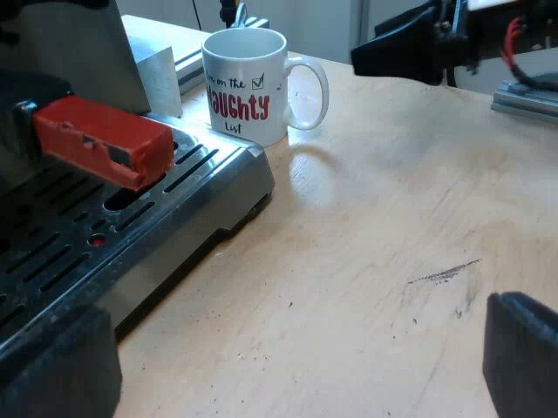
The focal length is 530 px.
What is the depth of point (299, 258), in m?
0.407
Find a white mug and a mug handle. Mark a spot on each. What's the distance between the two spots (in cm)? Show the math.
White mug: pixel (248, 65), depth ≈ 47.8 cm
Mug handle: pixel (305, 61), depth ≈ 50.1 cm
Offset across the image ≈ 5.3 cm
Depth offset = 50.1 - 47.8 = 2.3 cm
Straight-line distance = sqrt(offset across the image^2 + depth offset^2) = sqrt(5.3^2 + 2.3^2) = 5.8 cm
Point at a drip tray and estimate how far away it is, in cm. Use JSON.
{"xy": [84, 241], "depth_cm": 34.0}
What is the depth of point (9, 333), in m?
0.284
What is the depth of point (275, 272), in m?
0.395
